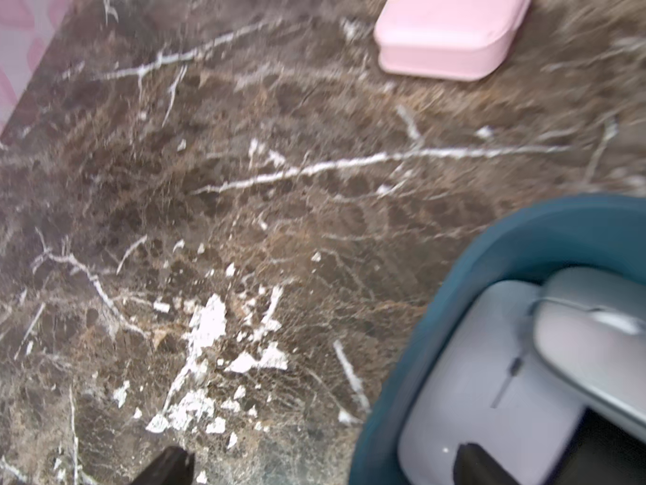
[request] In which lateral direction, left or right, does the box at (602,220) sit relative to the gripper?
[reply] right
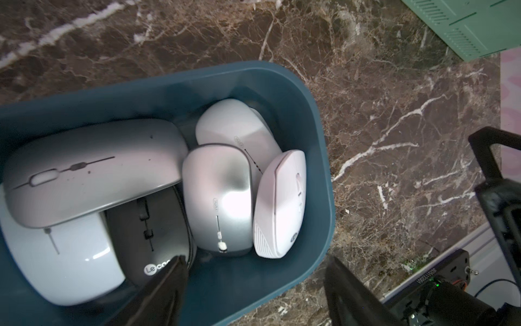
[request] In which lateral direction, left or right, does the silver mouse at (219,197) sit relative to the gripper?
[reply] left
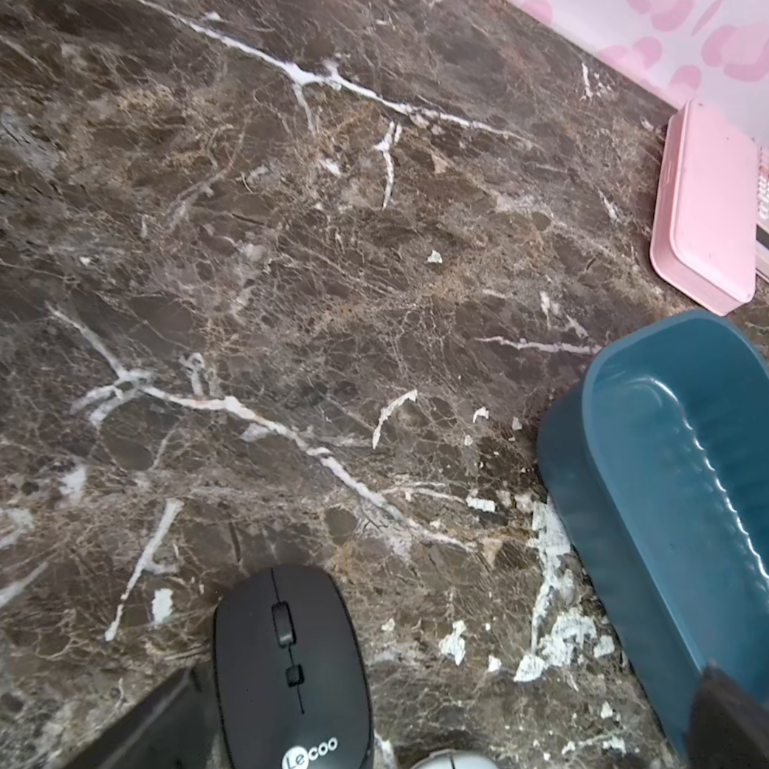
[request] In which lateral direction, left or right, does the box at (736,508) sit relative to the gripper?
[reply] right
